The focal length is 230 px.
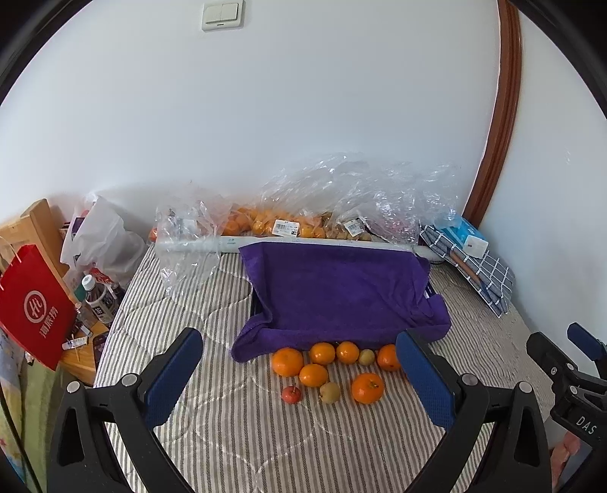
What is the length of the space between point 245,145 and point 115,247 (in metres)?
0.402

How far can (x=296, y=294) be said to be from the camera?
39.7cm

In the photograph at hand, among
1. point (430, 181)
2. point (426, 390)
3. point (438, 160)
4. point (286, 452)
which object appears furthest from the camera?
point (438, 160)

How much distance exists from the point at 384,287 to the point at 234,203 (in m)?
0.398

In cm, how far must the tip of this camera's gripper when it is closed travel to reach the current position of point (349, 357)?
20.0

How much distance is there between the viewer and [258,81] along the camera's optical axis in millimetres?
393

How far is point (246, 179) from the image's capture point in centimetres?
53.8

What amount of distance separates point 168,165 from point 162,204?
0.129m

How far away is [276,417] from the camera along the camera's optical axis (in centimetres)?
23.9

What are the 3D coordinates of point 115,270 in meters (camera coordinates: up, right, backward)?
(-0.019, -0.465, -0.452)

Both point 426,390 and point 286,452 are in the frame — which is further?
point 286,452

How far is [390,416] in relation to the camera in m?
0.243

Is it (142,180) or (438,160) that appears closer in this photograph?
(142,180)

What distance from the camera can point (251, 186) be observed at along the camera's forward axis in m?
0.549

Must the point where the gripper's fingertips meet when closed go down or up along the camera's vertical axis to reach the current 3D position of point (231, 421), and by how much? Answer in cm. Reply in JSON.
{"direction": "down", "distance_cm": 15.6}

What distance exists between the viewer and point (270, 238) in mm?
471

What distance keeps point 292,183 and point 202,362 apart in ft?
1.394

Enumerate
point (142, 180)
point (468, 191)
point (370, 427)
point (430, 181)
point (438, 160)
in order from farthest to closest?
point (468, 191) > point (438, 160) > point (142, 180) > point (430, 181) > point (370, 427)

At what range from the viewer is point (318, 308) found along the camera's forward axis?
380mm

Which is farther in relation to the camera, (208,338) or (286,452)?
(208,338)

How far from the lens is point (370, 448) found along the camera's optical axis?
0.687 feet

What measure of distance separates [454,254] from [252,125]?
1.827 ft

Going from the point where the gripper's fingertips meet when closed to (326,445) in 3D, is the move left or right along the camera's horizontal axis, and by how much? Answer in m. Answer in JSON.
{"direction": "right", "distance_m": 0.031}

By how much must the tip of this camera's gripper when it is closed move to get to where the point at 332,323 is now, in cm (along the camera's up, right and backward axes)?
(-6.0, 5.1, -22.8)

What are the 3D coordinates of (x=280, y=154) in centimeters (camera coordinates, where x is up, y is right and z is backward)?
(25.8, -4.5, -50.9)

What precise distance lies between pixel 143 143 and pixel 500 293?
0.918 meters

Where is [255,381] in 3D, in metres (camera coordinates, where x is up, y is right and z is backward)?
(-0.155, -0.058, -0.276)
